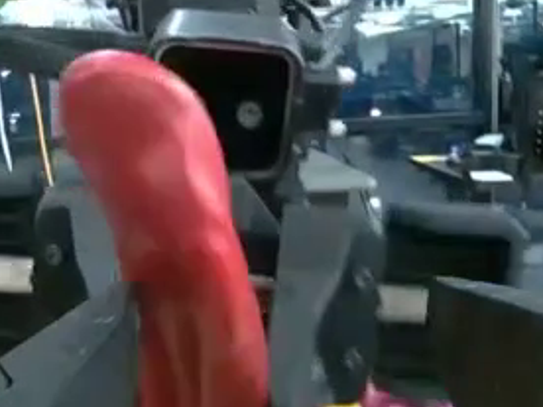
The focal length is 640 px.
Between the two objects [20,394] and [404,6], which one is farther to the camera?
[404,6]

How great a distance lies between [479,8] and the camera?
365.3 centimetres

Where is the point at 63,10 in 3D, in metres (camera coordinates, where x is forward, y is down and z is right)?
(3.331, -1.039, -1.120)

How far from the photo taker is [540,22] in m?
3.73

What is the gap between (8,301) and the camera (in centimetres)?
18.9

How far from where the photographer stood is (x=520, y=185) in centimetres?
241.5

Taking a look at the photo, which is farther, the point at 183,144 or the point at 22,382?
the point at 183,144

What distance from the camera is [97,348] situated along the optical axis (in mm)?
76

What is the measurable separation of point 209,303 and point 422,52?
376.4 cm

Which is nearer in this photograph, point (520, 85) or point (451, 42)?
point (520, 85)

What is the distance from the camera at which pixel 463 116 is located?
378.8cm

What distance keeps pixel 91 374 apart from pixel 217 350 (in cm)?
4.0

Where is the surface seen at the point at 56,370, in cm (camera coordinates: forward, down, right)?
(6.9, 1.8, -2.4)

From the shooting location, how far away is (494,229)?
20.4cm

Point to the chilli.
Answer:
[176,293]

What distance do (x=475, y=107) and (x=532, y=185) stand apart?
1468mm

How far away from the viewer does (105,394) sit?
0.08m

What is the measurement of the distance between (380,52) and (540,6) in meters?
0.96
